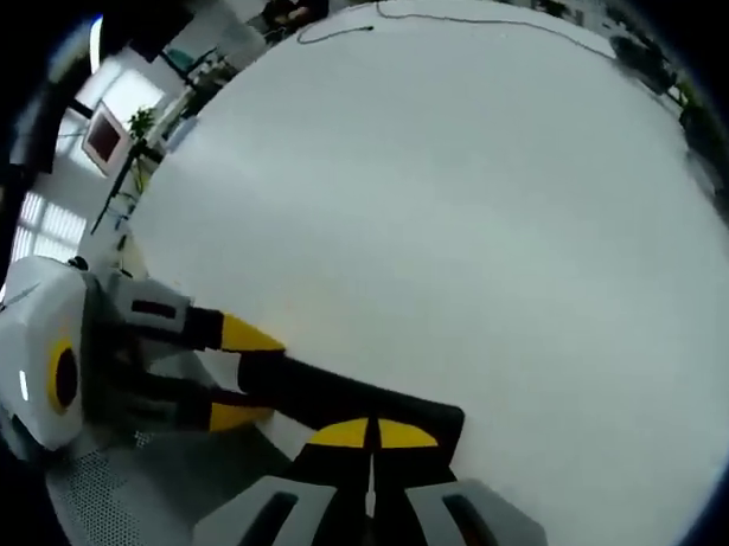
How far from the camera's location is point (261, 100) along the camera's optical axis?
1.102ft

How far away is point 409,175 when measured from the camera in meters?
0.176

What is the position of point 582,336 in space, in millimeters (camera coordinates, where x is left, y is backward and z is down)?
(-129, -103, 34)

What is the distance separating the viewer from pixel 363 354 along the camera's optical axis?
0.146m

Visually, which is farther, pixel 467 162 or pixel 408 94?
pixel 408 94

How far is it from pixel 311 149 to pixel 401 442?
0.814 ft

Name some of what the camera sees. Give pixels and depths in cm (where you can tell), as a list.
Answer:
- cable (462, 20)
- remote control (345, 402): 12.7 cm

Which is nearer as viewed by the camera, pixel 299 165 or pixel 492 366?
pixel 492 366

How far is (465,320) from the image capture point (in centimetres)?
13.2

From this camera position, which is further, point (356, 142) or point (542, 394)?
point (356, 142)

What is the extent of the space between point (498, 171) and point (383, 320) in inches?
5.32

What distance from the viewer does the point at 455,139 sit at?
0.174 metres

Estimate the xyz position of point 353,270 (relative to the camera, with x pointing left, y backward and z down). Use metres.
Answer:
(0.007, -0.166, -0.002)

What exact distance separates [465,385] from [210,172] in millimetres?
398

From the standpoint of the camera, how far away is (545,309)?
0.383 feet

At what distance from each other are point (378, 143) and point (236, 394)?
0.223 metres

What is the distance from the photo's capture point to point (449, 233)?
0.151m

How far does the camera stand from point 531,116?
15.9cm
